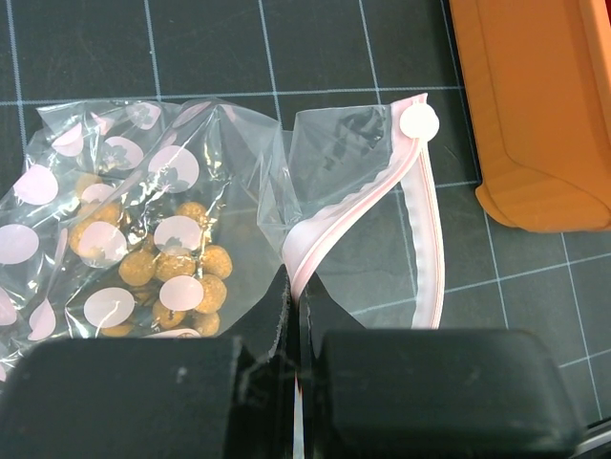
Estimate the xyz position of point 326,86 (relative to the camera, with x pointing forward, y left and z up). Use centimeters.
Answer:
(36.9, -1.9, 14.3)

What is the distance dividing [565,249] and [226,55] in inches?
16.89

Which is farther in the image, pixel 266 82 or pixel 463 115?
pixel 463 115

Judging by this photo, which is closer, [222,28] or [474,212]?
[222,28]

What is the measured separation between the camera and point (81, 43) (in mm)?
309

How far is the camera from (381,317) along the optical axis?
1.173 ft

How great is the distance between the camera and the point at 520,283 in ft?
1.347

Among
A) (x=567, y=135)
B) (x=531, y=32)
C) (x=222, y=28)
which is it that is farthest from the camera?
(x=222, y=28)

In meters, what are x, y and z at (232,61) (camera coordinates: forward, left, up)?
(0.345, 0.068, 0.157)

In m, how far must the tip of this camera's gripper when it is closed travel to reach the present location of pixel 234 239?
0.184

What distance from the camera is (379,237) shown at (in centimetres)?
36.6

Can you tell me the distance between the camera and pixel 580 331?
42.8 cm

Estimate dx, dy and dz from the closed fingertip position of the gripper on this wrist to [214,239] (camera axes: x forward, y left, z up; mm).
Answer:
(169, 75, 11)

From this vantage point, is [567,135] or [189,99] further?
[189,99]

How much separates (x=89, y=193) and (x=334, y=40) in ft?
0.894

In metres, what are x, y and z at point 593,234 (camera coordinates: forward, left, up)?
(0.451, -0.349, -0.004)

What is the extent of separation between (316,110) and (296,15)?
10.1 cm

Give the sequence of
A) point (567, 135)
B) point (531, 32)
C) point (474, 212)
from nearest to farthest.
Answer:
point (567, 135) → point (531, 32) → point (474, 212)

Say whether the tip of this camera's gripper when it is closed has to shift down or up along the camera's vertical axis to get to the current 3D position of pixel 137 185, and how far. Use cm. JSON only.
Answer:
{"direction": "up", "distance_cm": 5.6}

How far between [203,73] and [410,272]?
270 mm

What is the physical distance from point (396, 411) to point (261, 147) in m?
0.332

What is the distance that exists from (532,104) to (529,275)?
196mm

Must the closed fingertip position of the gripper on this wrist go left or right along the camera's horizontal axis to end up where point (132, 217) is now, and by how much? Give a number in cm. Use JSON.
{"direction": "left", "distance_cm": 13.9}

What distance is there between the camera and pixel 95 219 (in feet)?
0.979

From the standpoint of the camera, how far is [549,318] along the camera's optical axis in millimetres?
417

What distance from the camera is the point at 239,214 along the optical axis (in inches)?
12.99

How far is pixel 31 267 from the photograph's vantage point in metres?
0.286
